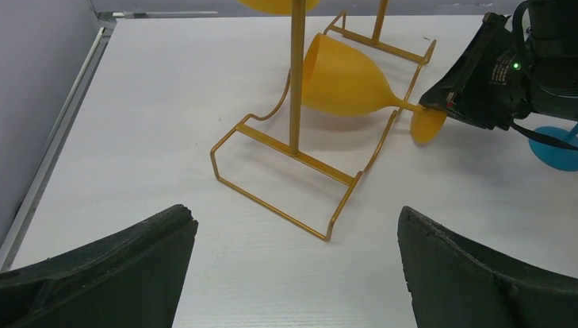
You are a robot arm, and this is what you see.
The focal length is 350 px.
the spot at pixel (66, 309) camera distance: 7.4 cm
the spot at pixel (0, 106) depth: 42.4 cm
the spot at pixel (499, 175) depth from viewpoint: 41.1 cm
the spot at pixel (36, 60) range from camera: 48.7 cm
